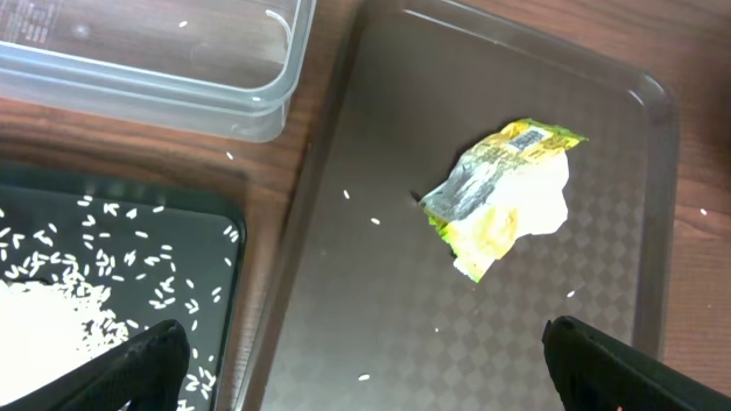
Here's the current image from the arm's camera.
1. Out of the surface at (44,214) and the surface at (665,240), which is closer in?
the surface at (44,214)
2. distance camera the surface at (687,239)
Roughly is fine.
33 cm, roughly.
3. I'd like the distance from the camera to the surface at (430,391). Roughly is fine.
Looks like 27 cm.
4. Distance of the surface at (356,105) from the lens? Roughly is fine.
It's 29 cm away.
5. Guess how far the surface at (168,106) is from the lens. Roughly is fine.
24 cm, roughly.
